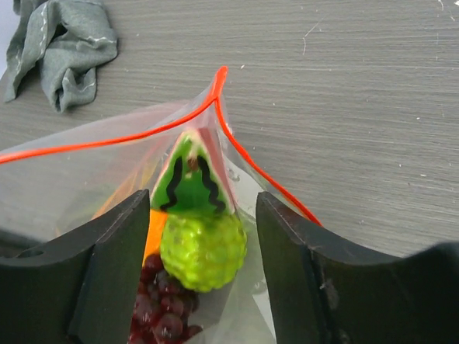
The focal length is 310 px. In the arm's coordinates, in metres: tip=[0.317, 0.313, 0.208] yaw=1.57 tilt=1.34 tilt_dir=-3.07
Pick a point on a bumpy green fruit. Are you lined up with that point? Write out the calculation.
Bumpy green fruit: pixel (203, 248)
Where the gripper would land if lowered straight down: (247, 243)
Gap right in the picture: about -0.029 m
Gap up in the picture: about -0.008 m
Picture right, in the arm's axes = (cos(yaw), sin(yaw)) = (cos(1.57), sin(1.57)) = (0.001, 1.000)
Picture up, in the arm's axes = (-sin(yaw), cos(yaw)) = (-1.000, 0.001)
Move = gap right * picture right + gap up * picture up = -0.029 * (0.001, 1.000) + (-0.008) * (-1.000, 0.001) = (0.008, -0.029) m
New position = tip + move = (0.317, 0.313) + (0.008, -0.029) = (0.325, 0.284) m
Length of the move = sqrt(0.008^2 + (-0.029)^2) = 0.030 m
Lined up (within 0.02 m)? 0.030 >= 0.02, so no
